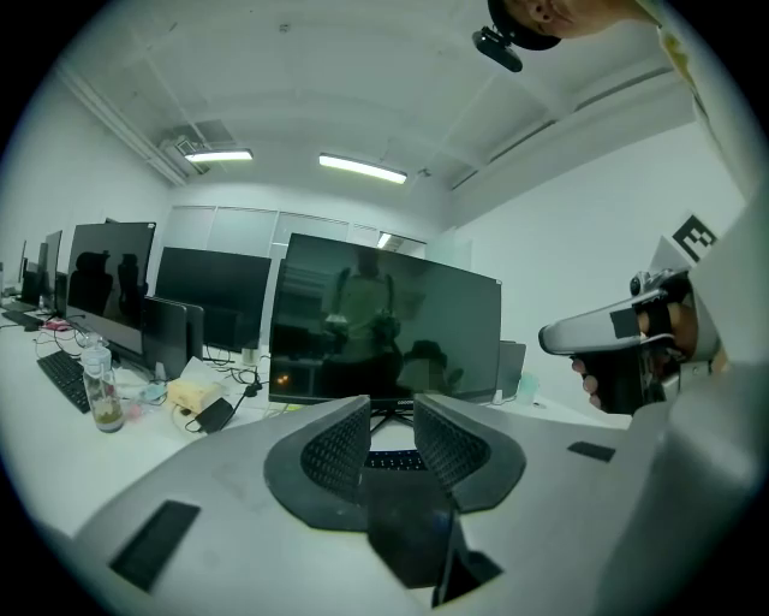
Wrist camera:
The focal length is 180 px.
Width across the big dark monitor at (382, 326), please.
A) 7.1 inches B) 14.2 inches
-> B)
